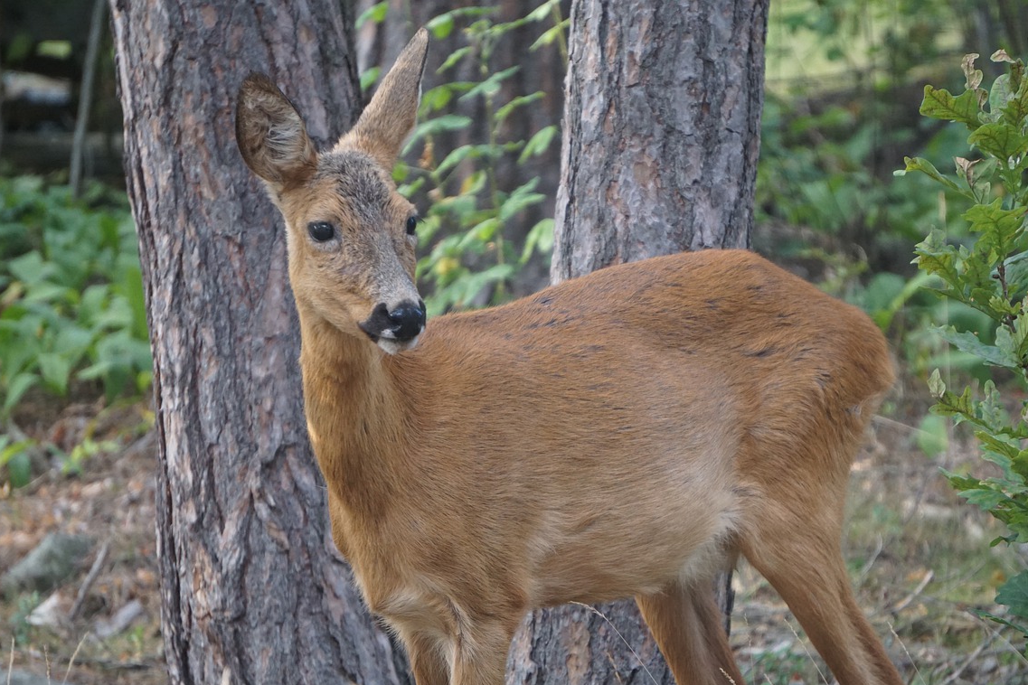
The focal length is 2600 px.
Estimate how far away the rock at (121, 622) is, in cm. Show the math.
Edge pixels: (95, 636), (143, 605)
True span ≈ 30.3 cm
Span in pixels = √((143 − 95)² + (636 − 605)²) = 57 px
Distance = focal length × true span ÷ span in pixels = 2600 × 30.3 ÷ 57 = 1382.1 cm
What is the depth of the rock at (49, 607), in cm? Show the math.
Edge pixels: (31, 624), (62, 597)
True span ≈ 22.5 cm
Span in pixels = √((62 − 31)² + (624 − 597)²) = 41 px
Distance = focal length × true span ÷ span in pixels = 2600 × 22.5 ÷ 41 = 1426.8 cm
